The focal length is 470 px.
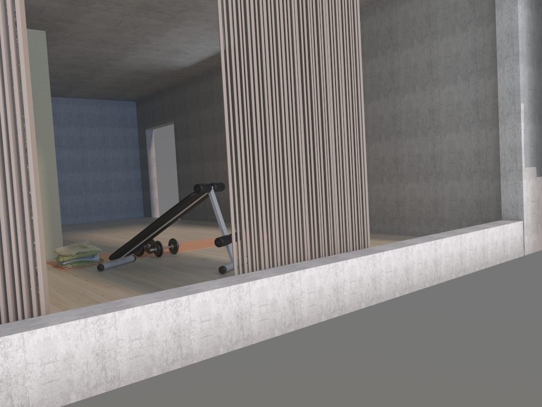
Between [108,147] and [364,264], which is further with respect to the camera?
[108,147]

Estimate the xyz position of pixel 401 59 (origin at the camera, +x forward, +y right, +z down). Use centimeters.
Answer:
(534, 149, -164)

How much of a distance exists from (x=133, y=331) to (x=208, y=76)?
286 inches

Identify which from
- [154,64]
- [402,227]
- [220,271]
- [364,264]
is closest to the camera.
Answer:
[364,264]

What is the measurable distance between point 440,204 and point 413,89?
131cm

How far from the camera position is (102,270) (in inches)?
169

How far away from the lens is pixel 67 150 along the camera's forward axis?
33.8ft

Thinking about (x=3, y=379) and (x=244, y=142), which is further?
(x=244, y=142)

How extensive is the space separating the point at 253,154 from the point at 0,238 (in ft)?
4.26

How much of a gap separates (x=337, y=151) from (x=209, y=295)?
4.30ft

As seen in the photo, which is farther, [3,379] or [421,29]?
[421,29]

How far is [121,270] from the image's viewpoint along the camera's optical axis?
430cm

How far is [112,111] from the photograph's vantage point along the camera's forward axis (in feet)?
35.8

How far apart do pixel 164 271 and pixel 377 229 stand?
2.82 metres

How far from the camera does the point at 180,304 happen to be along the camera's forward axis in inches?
81.5

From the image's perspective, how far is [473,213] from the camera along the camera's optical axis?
4810 millimetres

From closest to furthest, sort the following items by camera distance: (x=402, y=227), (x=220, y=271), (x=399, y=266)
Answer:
1. (x=399, y=266)
2. (x=220, y=271)
3. (x=402, y=227)

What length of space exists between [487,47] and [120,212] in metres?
8.78

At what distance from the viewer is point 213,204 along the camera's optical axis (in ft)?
13.3

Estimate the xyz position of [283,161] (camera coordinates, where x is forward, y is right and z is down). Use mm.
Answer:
(2722, 72, -244)

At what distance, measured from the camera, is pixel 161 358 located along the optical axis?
6.61 ft

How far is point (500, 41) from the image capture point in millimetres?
4156

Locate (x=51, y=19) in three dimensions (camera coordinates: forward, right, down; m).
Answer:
(5.52, -2.59, -2.16)
